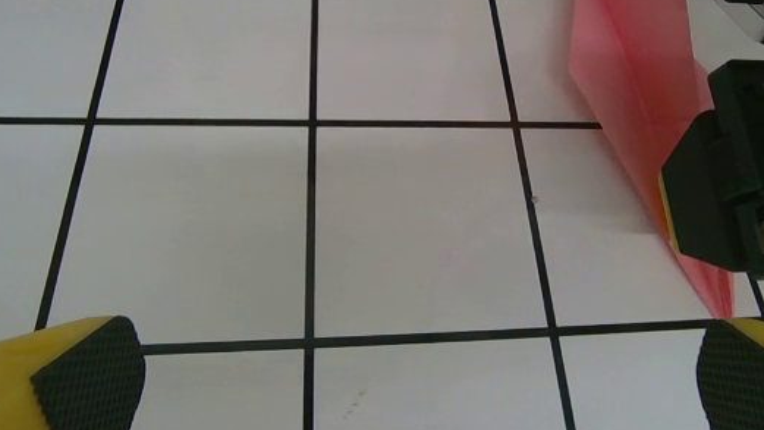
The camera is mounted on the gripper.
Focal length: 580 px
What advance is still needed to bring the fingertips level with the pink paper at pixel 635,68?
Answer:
The pink paper at pixel 635,68: 22.7 centimetres.
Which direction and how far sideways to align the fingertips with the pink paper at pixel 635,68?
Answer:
11.7 centimetres to the right, more or less.
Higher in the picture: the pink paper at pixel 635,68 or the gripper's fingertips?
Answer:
In the picture, the pink paper at pixel 635,68 appears higher than the gripper's fingertips.
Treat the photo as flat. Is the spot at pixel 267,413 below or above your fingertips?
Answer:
In the photo, the spot at pixel 267,413 is below the fingertips.
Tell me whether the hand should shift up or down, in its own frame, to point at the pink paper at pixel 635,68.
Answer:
It's down.
